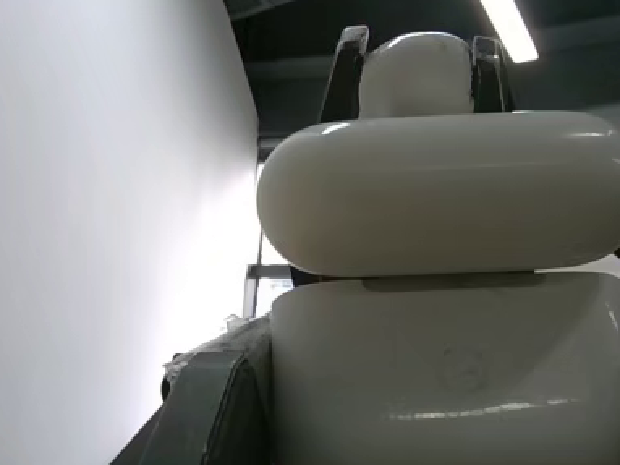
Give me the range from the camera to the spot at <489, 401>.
~7.9 cm
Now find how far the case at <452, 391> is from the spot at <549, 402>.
~1.3 cm
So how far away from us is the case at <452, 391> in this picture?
~8.0 cm
